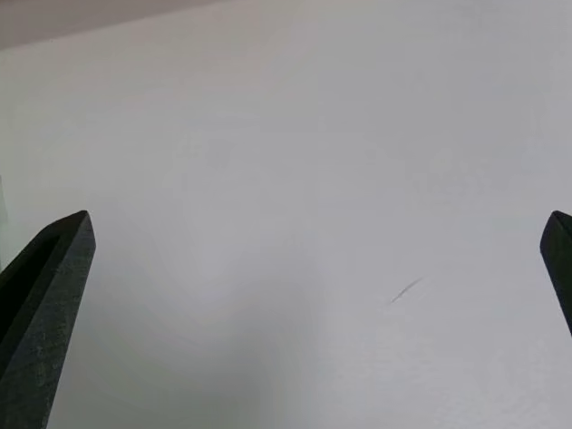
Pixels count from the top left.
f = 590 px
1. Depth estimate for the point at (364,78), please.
about 0.354 m
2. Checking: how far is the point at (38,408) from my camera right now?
about 0.087 m
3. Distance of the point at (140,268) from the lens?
about 0.303 m
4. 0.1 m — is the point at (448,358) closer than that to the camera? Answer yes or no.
no
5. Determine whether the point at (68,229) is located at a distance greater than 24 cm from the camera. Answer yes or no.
no
